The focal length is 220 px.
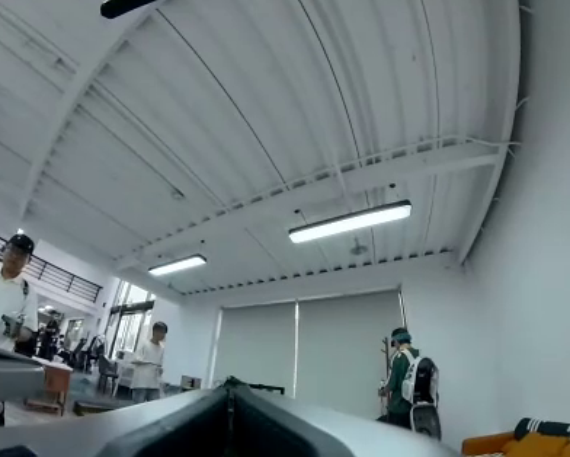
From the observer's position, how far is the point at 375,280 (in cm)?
336.2

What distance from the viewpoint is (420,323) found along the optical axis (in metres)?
2.81

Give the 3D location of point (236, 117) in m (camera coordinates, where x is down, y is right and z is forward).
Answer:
(-0.894, -0.352, 1.712)

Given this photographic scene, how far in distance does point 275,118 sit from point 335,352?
315.8cm

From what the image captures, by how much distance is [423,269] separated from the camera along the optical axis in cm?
318.5

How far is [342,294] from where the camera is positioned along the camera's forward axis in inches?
136.69

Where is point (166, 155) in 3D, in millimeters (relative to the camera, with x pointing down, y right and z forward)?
(-734, -1067, 1903)

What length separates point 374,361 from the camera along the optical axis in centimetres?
283.2

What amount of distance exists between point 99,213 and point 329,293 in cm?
363.0

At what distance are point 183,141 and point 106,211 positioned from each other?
1.63 meters

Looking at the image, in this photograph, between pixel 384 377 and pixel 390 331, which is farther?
pixel 390 331

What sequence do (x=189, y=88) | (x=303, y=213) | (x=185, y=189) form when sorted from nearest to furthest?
(x=189, y=88) → (x=185, y=189) → (x=303, y=213)

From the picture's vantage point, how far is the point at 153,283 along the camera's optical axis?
3.74 m

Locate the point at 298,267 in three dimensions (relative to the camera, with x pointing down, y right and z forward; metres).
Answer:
(0.604, 0.229, 3.547)

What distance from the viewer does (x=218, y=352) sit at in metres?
3.67

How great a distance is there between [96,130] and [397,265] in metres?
4.12

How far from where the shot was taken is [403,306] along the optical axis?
3.05 meters

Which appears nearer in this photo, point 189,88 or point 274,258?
point 189,88

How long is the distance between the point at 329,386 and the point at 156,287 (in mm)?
3618

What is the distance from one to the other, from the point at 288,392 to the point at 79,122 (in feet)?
14.34

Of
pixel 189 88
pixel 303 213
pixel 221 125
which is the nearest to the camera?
pixel 189 88

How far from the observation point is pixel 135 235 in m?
2.83
